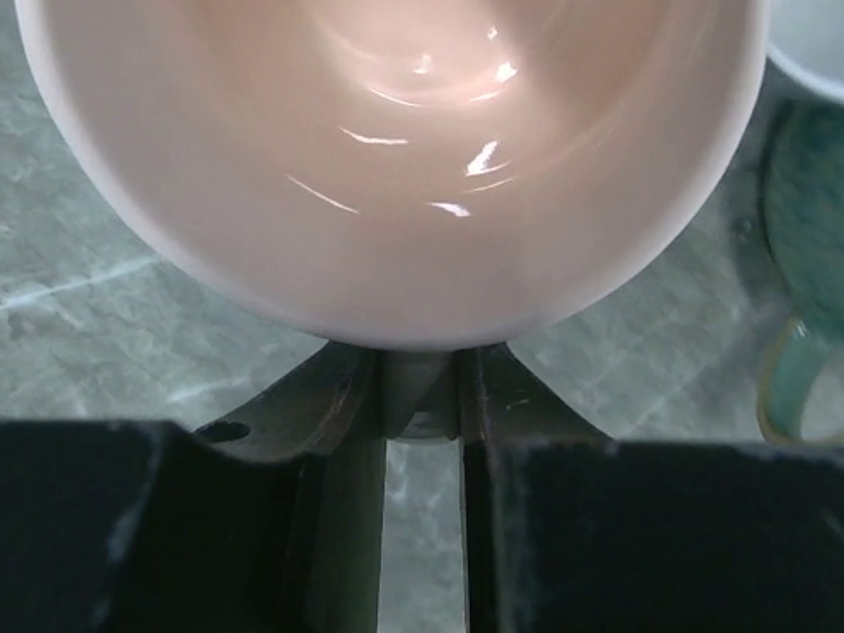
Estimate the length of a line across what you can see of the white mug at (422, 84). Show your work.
Real size ≈ 9.6 cm
Edge pixels: (38, 84), (758, 84)
Size in the image = 758 − 38 = 720 px
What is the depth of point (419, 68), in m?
0.141
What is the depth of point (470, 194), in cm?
12.3
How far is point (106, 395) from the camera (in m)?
0.212
